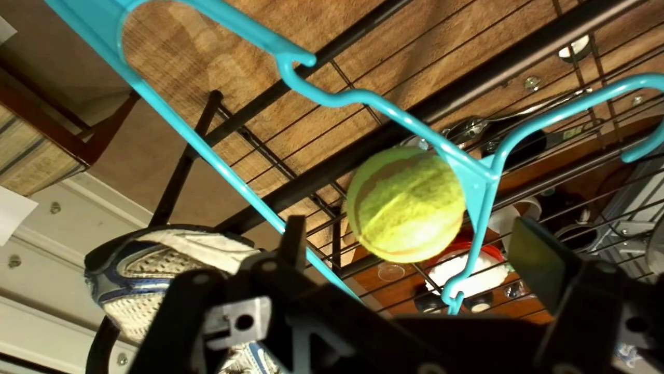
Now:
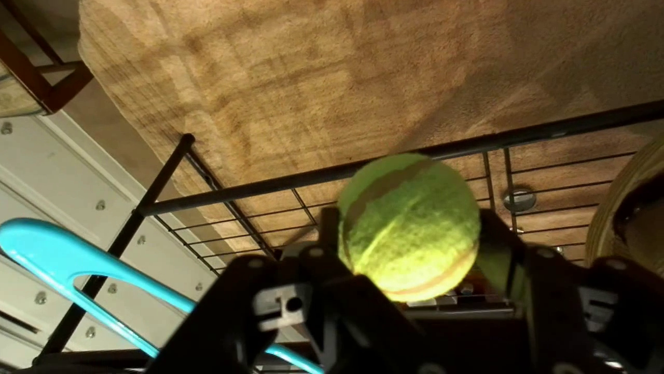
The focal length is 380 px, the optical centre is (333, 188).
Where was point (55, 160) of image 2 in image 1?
[104, 227]
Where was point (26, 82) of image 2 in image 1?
[60, 142]
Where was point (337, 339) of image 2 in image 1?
on the gripper
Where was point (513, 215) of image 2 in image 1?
[576, 68]
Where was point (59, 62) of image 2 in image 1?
[87, 128]
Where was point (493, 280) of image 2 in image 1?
on the gripper
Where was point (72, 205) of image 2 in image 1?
hidden
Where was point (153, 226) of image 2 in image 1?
hidden
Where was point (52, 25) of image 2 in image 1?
[72, 99]
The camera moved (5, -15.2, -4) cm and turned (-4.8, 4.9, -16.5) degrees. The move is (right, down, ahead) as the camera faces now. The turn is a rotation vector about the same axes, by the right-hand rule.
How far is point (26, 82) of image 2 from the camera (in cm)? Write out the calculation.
Match in image 1: (60, 142)
Lens distortion: small
Corrected for the turn = (60, 142) rotated by (4.8, -4.9, 16.5) degrees = (33, 17)
Disparity in y = 17 − 82 = -65 px
Pixels from centre = 17 − 188 = -171 px
Depth = (focal length × move down − pixels from centre × move ahead) / disparity = (380 × (-15.2) − (-171) × (-4)) / (-65) = (-5776 − 684) / (-65) = -6460 / (-65) = 99.4 cm
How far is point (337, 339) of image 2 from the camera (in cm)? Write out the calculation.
Match in image 1: it moves with the camera, so can't triangulate
Depth by eye ≈ 10.4 cm
